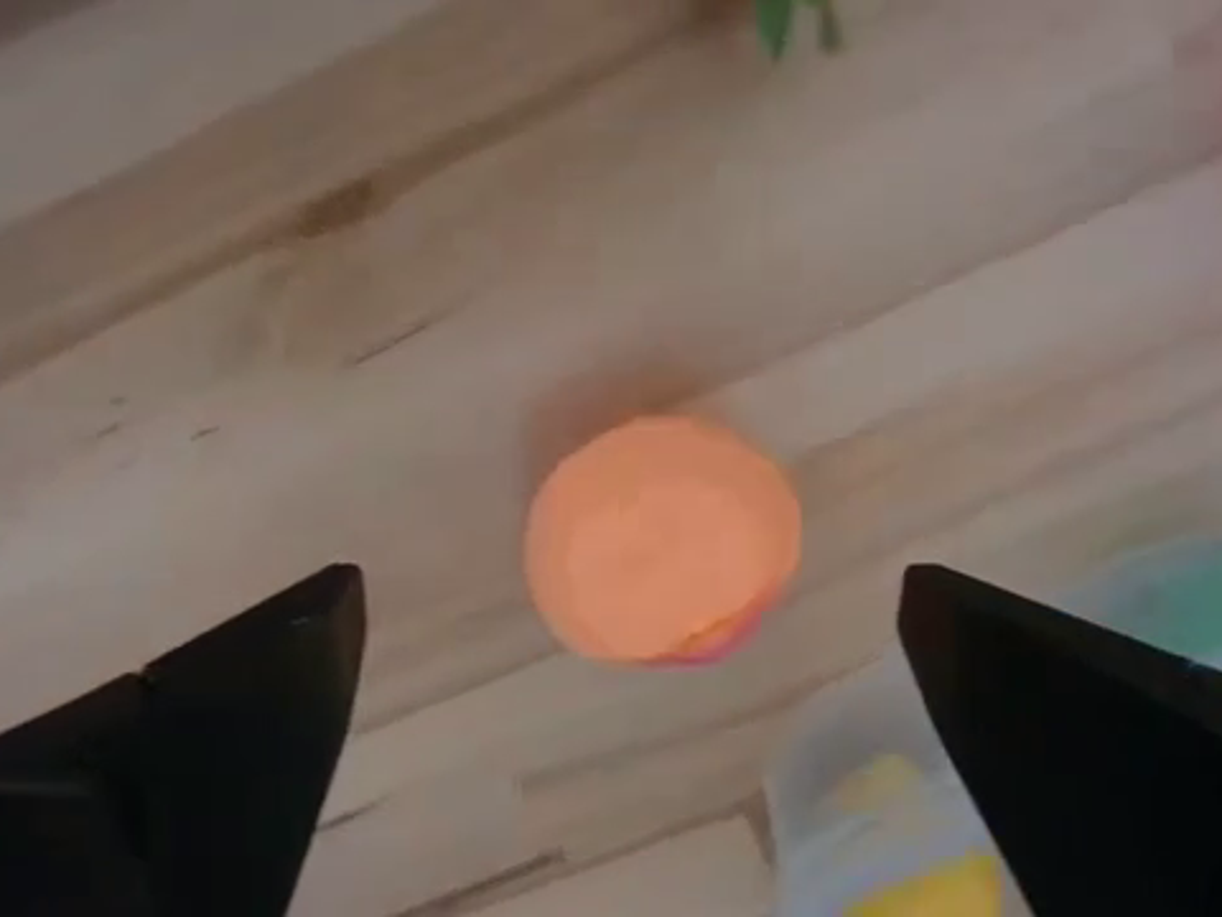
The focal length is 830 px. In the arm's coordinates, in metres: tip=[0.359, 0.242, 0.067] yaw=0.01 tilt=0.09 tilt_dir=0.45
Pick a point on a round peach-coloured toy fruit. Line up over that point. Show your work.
Round peach-coloured toy fruit: at (660, 538)
Going straight down, the gripper lands at: (602, 507)
Offset right in the picture ≈ 0.011 m
Offset up in the picture ≈ -0.006 m
Picture right, in the arm's axes = (cos(yaw), sin(yaw)) = (cos(0.01), sin(0.01)) = (1.000, 0.010)
Picture up, in the arm's axes = (-sin(yaw), cos(yaw)) = (-0.010, 1.000)
Move = offset right × picture right + offset up × picture up = 0.011 × (1.000, 0.010) + (-0.006) × (-0.010, 1.000) = (0.011, -0.006) m
New position = tip + move = (0.359, 0.242) + (0.011, -0.006) = (0.370, 0.236) m
Length of the move = √(0.011² + (-0.006)²) = 0.013 m
Lined up to begin with (within 0.02 m)? 0.013 < 0.02, so yes
